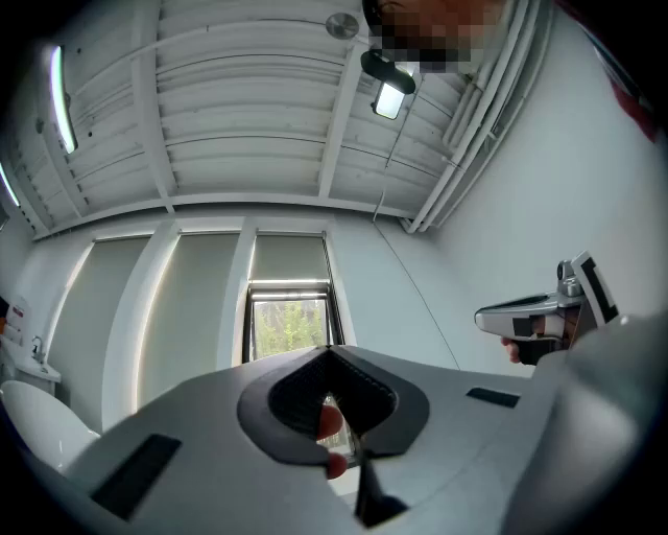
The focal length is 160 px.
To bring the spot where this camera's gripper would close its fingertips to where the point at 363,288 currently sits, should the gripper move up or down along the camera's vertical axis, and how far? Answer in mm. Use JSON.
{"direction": "down", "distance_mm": 111}

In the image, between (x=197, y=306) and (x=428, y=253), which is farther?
(x=428, y=253)

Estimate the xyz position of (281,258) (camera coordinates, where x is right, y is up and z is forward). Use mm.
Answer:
(-482, 83, 1436)

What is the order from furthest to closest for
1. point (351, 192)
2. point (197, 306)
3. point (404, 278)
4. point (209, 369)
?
point (351, 192), point (404, 278), point (197, 306), point (209, 369)

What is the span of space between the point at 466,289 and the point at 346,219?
5.276 ft

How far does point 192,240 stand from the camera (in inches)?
50.63

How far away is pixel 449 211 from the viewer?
5.501 feet

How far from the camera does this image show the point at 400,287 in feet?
4.204

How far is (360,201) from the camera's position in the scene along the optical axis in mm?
1650

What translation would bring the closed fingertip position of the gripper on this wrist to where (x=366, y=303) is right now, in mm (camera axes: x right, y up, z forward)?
(239, -209, 1005)

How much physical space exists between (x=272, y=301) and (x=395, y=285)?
1070mm

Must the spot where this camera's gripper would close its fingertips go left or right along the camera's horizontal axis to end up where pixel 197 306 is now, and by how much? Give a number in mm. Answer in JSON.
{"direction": "left", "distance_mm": 1039}

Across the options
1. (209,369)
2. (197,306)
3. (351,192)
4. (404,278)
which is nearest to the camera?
(209,369)

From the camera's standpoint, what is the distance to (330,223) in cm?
160.1

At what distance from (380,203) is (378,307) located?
3.851 feet

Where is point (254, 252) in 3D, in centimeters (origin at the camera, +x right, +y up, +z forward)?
(-74.6, 14.4, 140.5)

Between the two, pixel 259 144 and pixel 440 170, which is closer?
pixel 259 144

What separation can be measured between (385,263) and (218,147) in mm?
1888

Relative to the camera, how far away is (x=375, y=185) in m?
1.633

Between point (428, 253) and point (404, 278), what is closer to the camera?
point (404, 278)

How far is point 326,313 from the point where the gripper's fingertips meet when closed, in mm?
1381

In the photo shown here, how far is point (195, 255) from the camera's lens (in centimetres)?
120.8

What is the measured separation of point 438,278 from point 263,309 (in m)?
1.770

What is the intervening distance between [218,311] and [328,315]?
90.5 centimetres

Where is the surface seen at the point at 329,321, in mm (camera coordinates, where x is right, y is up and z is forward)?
(-32, -488, 1384)

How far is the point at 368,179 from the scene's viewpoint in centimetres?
156.8

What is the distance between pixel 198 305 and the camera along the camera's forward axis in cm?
97.9
